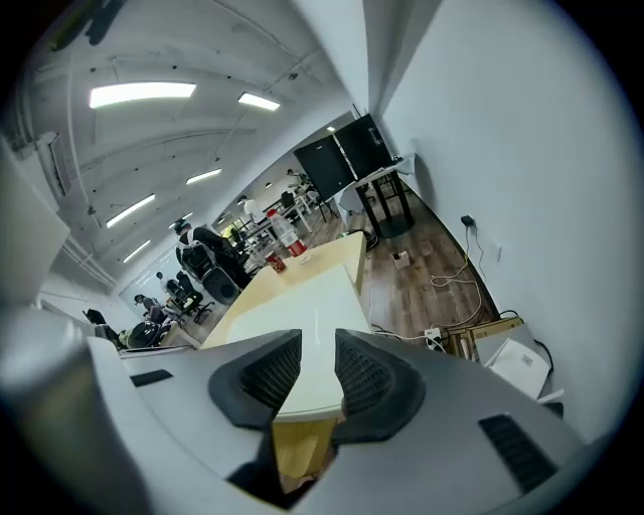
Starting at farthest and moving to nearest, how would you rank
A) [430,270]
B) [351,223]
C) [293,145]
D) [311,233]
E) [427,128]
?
[293,145]
[311,233]
[351,223]
[430,270]
[427,128]

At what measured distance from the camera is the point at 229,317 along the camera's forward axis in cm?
55.8

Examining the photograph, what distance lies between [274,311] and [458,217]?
1260mm

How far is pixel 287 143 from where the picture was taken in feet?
12.41

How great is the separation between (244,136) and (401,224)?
191.36 inches

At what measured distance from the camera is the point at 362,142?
1096 mm

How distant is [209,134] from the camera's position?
8.223 ft

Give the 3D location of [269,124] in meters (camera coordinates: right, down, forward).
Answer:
(-1.491, -3.774, 3.483)

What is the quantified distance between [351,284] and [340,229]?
7.719ft

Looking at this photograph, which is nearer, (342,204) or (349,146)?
(349,146)

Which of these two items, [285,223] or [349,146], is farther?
[349,146]

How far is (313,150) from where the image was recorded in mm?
1068

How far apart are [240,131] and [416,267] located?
5030mm

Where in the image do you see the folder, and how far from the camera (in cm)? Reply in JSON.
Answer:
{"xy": [312, 322], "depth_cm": 22.5}

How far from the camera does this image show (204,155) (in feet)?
10.73

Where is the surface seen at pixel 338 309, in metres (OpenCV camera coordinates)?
(0.027, 0.083, 0.219)

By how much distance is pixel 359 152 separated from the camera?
1.15 meters

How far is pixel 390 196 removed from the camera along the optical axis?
2391mm
